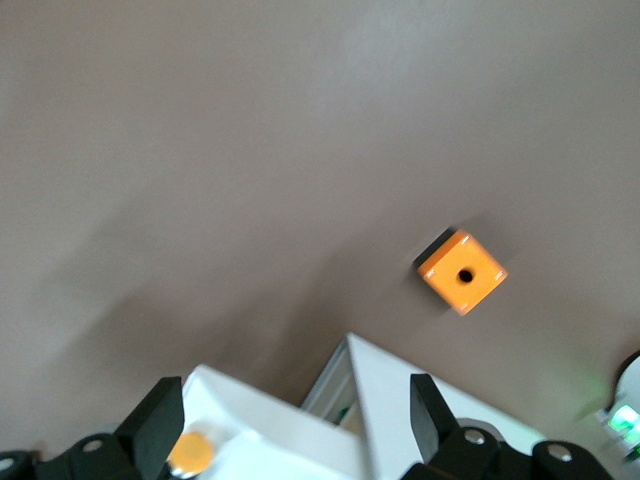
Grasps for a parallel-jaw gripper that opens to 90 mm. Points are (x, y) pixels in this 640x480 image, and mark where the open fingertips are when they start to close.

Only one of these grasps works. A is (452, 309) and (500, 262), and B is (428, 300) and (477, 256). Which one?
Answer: A

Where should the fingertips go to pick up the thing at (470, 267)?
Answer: [[430, 288], [486, 249]]

